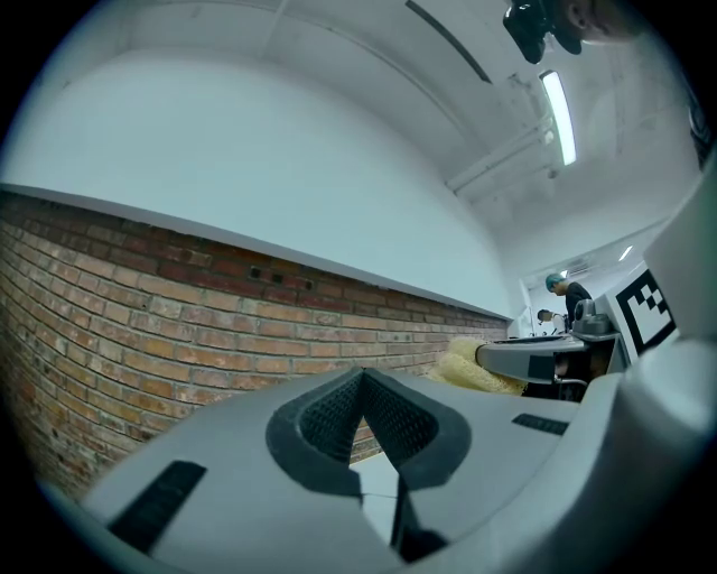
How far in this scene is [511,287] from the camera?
226.6 centimetres

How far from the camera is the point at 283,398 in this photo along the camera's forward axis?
0.062 m

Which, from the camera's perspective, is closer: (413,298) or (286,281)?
(286,281)

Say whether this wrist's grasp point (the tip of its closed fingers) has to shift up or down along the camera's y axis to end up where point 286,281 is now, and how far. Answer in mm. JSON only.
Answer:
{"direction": "up", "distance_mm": 65}

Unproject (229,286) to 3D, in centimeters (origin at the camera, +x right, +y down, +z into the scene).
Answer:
(-41.7, 0.4, 45.7)

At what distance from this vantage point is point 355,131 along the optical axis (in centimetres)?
88.8

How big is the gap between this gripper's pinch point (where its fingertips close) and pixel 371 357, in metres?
0.629

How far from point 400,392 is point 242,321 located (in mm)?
549

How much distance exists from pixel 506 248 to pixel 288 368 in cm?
357.3

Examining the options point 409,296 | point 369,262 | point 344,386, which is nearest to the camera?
point 344,386

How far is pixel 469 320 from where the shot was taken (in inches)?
52.70

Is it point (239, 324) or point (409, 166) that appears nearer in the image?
point (239, 324)

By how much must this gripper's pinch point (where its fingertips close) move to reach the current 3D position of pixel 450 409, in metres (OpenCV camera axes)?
(0.027, -0.004, -0.057)

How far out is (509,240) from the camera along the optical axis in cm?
243.5

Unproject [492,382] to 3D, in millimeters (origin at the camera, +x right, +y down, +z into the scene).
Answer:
(128, 96, 127)

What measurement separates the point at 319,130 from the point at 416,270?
894 mm

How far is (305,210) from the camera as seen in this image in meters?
0.530

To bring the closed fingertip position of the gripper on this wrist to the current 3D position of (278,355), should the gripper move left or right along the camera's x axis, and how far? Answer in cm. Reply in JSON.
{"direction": "left", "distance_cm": 27.3}

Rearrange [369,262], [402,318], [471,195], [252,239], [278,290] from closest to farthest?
[252,239], [278,290], [369,262], [402,318], [471,195]

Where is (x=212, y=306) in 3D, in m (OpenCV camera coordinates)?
(-0.449, 0.065, 0.414)

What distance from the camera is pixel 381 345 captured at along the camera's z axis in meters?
0.729

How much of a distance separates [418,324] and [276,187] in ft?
3.017

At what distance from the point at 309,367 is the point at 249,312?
271mm

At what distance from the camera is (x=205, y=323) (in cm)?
39.0

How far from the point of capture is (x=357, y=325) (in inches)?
27.13

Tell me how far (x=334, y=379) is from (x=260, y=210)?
0.532 m

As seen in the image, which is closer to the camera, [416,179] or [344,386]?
[344,386]
